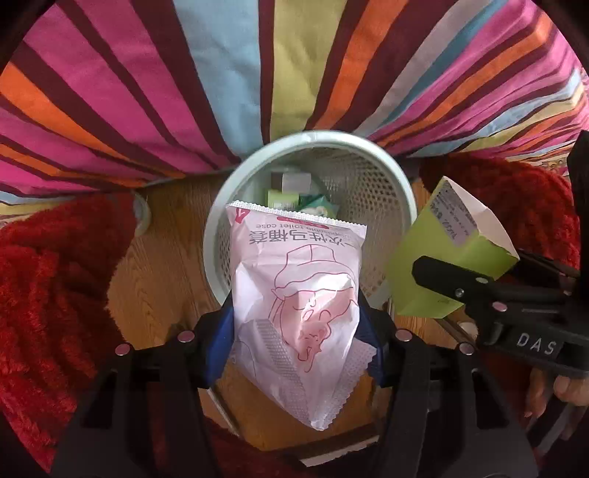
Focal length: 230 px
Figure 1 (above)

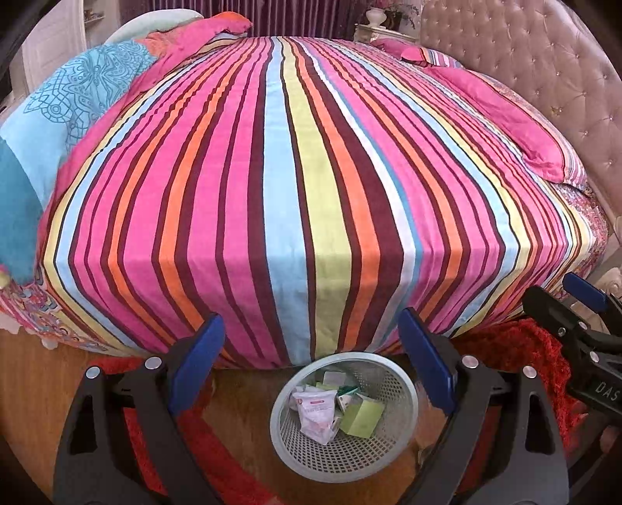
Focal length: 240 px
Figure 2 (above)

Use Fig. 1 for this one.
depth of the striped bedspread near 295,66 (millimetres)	93
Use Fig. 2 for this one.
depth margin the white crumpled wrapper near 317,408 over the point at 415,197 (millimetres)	177
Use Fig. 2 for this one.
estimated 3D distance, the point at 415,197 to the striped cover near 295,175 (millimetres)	122
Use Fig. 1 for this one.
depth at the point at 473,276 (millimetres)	83
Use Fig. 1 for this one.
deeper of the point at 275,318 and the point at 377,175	point at 377,175
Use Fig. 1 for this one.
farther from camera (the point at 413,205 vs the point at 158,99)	point at 413,205
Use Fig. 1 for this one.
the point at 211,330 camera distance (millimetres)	80
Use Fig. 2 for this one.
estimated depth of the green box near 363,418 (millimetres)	379
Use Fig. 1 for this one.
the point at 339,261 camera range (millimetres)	98
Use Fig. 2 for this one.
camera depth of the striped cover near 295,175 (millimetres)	222
